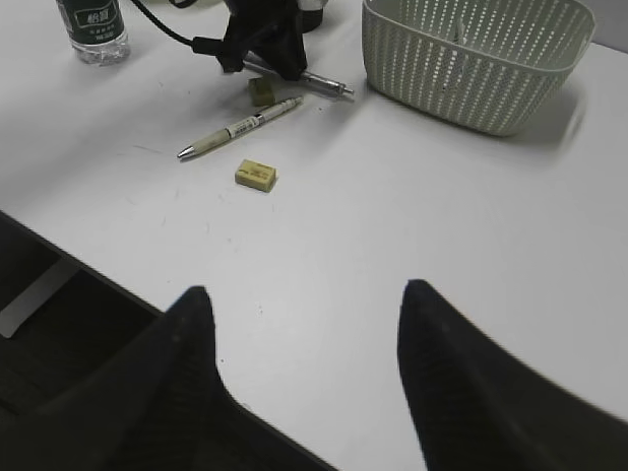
depth separation the point at x=585, y=329 to the point at x=226, y=152 ... 9.7 cm
the point at x=609, y=162 distance from lens ... 47.8 cm
camera proximity the point at x=211, y=206 vs the point at x=87, y=335 ... The point at x=211, y=206
viewer distance to the point at x=20, y=117 ... 48.7 cm
the point at x=267, y=286 z-depth ... 38.5 cm
3D distance between the point at x=585, y=329 and the point at x=87, y=335 ... 100.4 cm
